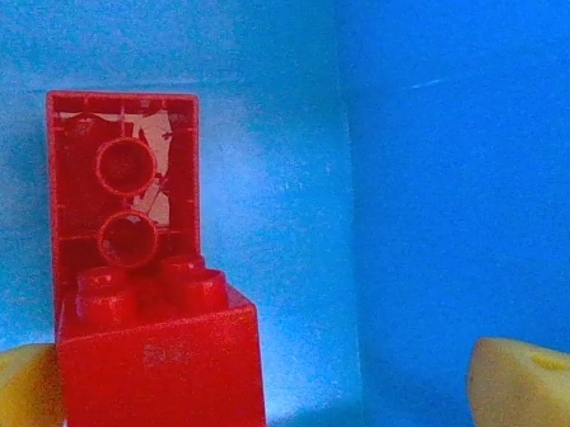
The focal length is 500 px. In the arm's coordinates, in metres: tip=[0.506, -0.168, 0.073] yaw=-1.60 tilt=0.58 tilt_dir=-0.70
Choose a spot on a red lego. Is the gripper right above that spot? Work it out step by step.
Red lego: pixel (158, 339)
Going straight down, the gripper lands at: (269, 370)
Error right in the picture: about -0.021 m
Error up in the picture: about 0.010 m
Picture right, in the arm's axes = (cos(yaw), sin(yaw)) = (cos(-1.60), sin(-1.60)) = (-0.029, -1.000)
Picture up, in the arm's axes = (-sin(yaw), cos(yaw)) = (1.000, -0.029)
Move = error right * picture right + error up * picture up = -0.021 * (-0.029, -1.000) + 0.010 * (1.000, -0.029) = (0.011, 0.021) m
New position = tip + move = (0.506, -0.168) + (0.011, 0.021) = (0.517, -0.147) m
Distance to move = sqrt(0.011^2 + 0.021^2) = 0.024 m
Lined up (within 0.02 m)? 0.024 >= 0.02, so no
